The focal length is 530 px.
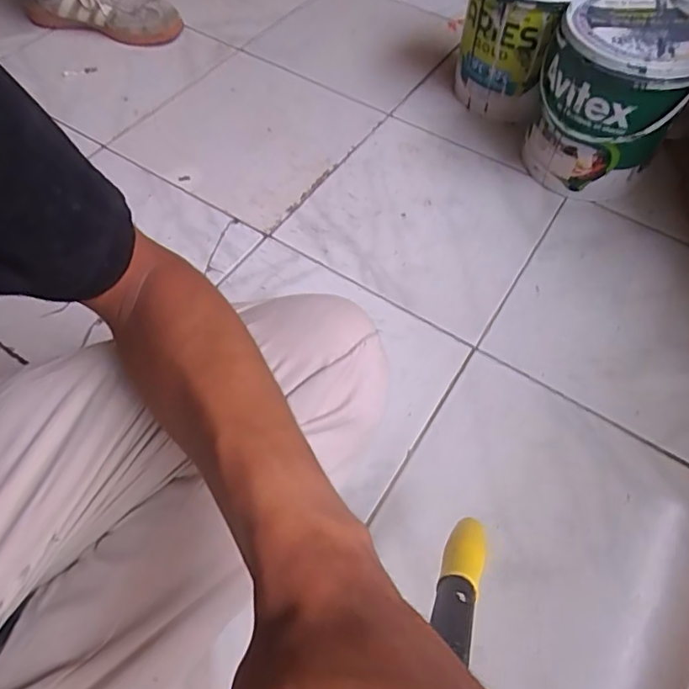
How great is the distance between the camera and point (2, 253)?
0.262m

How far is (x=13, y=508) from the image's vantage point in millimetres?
358

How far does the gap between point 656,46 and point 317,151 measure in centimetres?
44.2

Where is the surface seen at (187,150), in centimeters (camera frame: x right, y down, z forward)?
(-23.3, -28.9, 78.3)

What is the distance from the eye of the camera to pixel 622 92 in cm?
57.3

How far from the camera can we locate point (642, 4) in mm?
604

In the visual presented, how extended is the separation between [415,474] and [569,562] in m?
0.159

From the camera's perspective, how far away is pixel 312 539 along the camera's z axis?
208mm

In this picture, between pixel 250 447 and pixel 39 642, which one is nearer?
pixel 250 447

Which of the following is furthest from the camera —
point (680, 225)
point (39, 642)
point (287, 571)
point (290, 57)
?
point (290, 57)

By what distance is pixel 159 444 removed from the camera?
1.212 feet

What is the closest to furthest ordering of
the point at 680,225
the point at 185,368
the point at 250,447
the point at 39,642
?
1. the point at 250,447
2. the point at 185,368
3. the point at 39,642
4. the point at 680,225

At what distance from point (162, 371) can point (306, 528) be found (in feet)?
0.456

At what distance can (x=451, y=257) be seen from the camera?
653 millimetres

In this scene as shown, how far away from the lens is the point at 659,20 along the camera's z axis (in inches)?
23.64

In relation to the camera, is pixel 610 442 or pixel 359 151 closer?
pixel 610 442

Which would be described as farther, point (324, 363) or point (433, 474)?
point (433, 474)

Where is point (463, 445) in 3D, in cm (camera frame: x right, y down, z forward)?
(12.0, 10.2, 53.8)

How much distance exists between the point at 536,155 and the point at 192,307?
0.585 meters

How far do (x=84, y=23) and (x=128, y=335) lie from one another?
813 mm

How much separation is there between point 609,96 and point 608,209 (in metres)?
0.166

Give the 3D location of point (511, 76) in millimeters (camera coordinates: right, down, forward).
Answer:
(236, -380, 720)

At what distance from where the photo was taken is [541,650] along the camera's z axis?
46.3 centimetres
